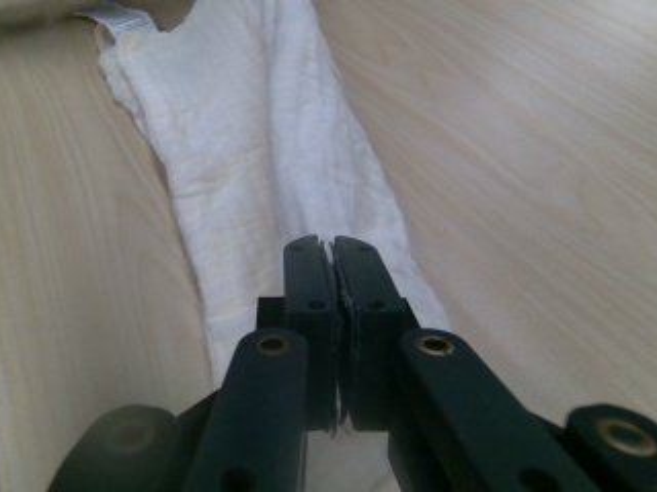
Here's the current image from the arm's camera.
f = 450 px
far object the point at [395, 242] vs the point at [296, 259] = the point at [395, 242]
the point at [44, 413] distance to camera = 147 millimetres
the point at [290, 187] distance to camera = 165 millimetres
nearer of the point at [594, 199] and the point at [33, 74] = the point at [594, 199]
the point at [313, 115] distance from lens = 190 millimetres
